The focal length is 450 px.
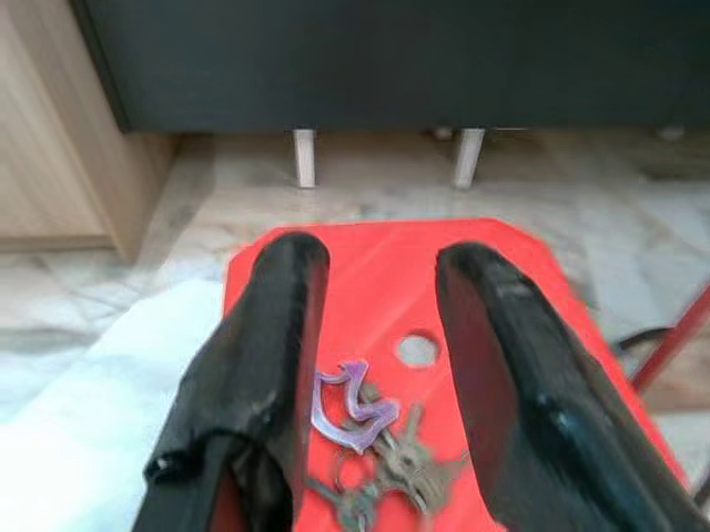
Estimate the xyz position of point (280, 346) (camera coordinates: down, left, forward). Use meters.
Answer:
(0.012, 0.009, 0.063)

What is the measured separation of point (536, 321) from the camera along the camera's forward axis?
0.07 m

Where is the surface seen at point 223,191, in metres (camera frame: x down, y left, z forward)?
(-0.169, 0.317, 1.145)

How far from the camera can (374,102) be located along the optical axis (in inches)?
35.66

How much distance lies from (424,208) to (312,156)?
30.3 centimetres

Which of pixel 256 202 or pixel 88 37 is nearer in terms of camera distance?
pixel 88 37

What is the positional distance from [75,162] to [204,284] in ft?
1.04

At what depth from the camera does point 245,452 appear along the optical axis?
6.1 centimetres

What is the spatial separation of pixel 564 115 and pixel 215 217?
817 mm

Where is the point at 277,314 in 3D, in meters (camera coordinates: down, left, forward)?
(0.008, 0.010, 0.066)

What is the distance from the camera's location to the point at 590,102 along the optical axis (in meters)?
0.93

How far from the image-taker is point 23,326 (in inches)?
33.12

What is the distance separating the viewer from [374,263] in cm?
36.0

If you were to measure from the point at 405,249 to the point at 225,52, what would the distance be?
25.52 inches

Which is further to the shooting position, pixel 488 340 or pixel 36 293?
pixel 36 293

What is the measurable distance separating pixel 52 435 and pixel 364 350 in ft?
2.16

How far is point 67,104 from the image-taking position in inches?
29.07

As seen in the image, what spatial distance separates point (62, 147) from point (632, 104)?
3.647 ft

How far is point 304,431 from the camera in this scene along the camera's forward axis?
0.07 meters

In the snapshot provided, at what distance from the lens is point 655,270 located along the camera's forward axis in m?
0.96

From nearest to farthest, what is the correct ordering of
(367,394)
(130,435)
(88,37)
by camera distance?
(367,394) → (130,435) → (88,37)

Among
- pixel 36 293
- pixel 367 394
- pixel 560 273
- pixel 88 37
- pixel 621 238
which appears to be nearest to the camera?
pixel 367 394

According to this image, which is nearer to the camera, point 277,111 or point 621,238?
point 277,111
